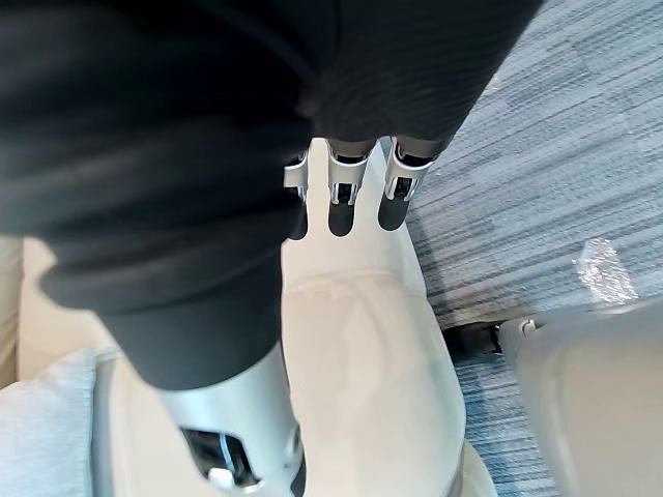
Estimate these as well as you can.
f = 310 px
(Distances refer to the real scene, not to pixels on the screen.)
> How far is it from the spot at (x=116, y=379) over to the spot at (x=336, y=264)? No need to be exact.
291 millimetres.
> Is the spot at (x=397, y=188) less than 400 millimetres from the camera? Return a boolean.
True
> How far from the camera would you say the spot at (x=116, y=379) is? No need to be exact.
356 millimetres.
> Depth comparison between the spot at (x=402, y=474) and the spot at (x=646, y=235): which is farther?
The spot at (x=646, y=235).
> how much behind the spot at (x=336, y=264) is the spot at (x=546, y=112)
No need to be exact.
262 millimetres.
